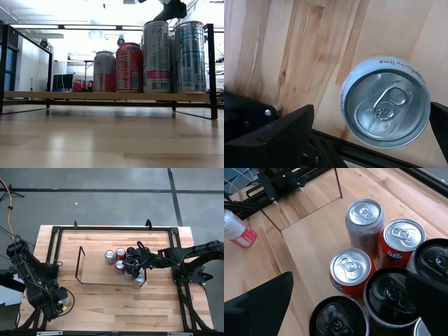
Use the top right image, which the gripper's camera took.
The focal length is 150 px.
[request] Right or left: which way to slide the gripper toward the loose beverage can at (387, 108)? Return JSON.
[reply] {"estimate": "right"}
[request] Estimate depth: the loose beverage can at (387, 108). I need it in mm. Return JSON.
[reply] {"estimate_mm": 96}
